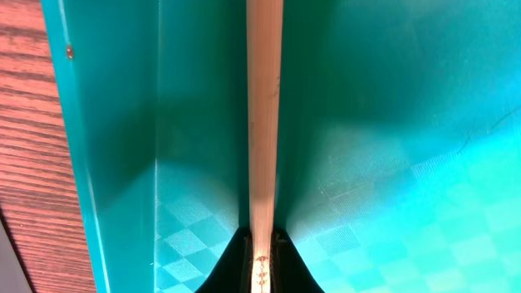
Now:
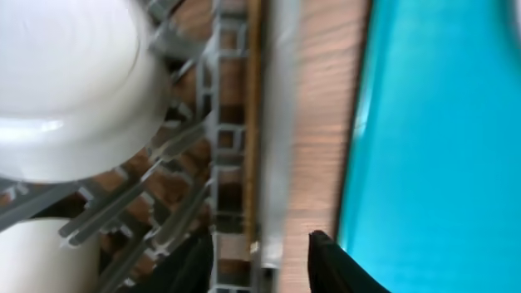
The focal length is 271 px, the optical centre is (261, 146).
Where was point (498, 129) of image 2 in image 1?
out of view
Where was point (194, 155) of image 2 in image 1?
out of view
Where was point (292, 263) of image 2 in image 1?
[62, 277]
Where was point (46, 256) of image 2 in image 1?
out of view
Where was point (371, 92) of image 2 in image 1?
out of view
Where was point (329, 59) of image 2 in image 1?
out of view
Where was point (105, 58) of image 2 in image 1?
out of view
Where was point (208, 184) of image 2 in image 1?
out of view
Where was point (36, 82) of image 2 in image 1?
out of view
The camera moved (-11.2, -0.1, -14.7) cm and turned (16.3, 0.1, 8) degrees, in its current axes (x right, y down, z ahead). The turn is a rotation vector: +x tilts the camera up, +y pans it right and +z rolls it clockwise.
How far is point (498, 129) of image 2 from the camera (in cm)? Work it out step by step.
In image 1: out of view, so can't triangulate
Depth by eye ≈ 21.2 cm
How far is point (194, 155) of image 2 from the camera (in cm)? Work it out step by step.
In image 1: out of view, so can't triangulate
Depth by eye ≈ 22.4 cm
